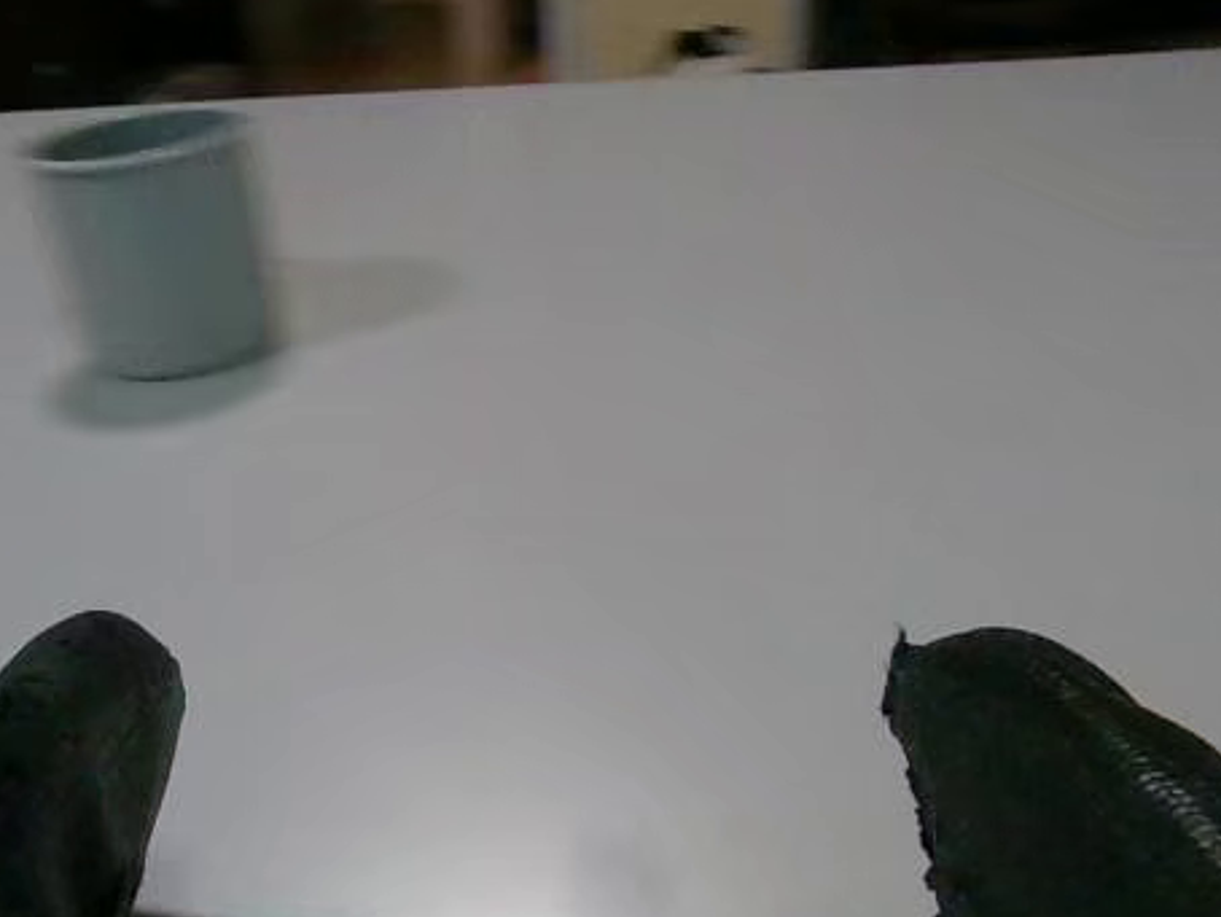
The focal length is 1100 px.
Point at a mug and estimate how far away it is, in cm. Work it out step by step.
Pixel: (160, 237)
Edges: (64, 264), (258, 221)
Span in pixels = √((258 - 64)² + (264 - 221)²) = 199 px
Actual span ≈ 6.6 cm
Distance = focal length · actual span / span in pixels = 1100 · 6.6 / 199 = 36.5 cm
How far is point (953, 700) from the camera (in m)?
0.090
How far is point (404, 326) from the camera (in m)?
0.370
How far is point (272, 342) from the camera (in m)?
0.367
